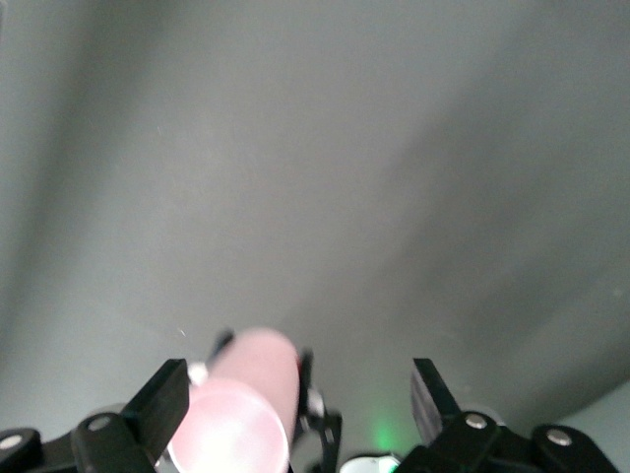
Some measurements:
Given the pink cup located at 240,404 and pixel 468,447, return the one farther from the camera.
pink cup located at 240,404

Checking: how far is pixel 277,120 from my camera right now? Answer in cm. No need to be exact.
56

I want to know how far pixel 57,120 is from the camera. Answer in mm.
576

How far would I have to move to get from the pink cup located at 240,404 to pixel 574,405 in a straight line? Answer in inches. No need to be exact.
32

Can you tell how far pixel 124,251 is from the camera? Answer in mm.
673

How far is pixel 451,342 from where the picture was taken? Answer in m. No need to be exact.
0.71

